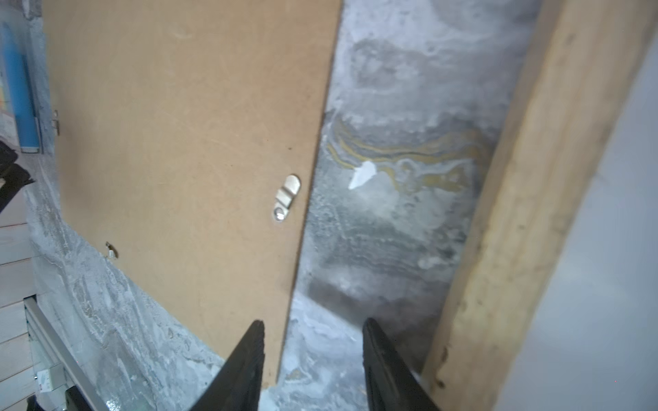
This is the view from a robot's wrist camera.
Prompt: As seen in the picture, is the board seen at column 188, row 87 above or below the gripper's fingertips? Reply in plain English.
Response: In the picture, the board seen at column 188, row 87 is above the gripper's fingertips.

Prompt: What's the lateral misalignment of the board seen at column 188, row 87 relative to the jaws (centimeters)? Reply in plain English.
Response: It's 6.8 centimetres to the left.

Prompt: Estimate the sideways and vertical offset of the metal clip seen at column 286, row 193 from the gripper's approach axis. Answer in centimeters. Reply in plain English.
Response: Move 1.1 centimetres to the left and 4.3 centimetres up.

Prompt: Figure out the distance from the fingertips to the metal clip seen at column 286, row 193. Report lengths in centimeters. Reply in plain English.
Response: About 5.7 centimetres.

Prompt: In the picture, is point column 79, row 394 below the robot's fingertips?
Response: Yes.

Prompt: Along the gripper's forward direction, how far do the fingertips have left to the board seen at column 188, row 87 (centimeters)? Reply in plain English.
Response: Roughly 8.2 centimetres.

